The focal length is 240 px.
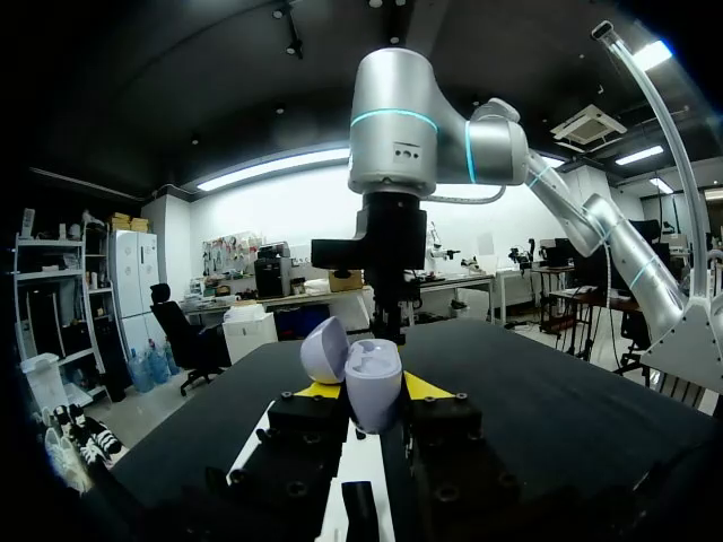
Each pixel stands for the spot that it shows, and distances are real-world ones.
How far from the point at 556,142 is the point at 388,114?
4.414m

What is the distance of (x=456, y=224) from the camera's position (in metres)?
3.101

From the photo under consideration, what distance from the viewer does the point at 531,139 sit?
2.633m

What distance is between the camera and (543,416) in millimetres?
199

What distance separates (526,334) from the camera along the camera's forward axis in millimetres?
2434

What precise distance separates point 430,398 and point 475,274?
249.6 cm

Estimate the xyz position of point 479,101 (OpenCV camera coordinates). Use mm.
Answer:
(1438, -2602, 2403)

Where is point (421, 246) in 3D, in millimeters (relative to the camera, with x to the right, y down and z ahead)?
(45, -39, 241)

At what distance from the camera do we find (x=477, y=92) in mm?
2248

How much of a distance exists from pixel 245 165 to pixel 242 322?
2137 millimetres

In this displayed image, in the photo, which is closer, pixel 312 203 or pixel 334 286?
pixel 334 286

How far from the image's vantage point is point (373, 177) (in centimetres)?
20.5

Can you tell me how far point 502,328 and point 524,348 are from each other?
154 mm

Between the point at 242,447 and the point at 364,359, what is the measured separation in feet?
0.809

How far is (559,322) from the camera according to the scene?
88.74 inches

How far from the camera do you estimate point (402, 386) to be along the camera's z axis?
10.3 centimetres

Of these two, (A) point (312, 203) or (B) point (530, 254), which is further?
(A) point (312, 203)

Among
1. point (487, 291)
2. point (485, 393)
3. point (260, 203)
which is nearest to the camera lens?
point (485, 393)

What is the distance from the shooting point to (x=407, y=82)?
0.590ft

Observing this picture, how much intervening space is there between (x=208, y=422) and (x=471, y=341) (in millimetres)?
541

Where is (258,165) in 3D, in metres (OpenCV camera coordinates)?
(-1.556, -1.547, 2.535)

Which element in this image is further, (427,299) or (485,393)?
(427,299)

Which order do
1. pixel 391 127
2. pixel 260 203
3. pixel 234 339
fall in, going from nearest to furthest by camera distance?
1. pixel 391 127
2. pixel 234 339
3. pixel 260 203
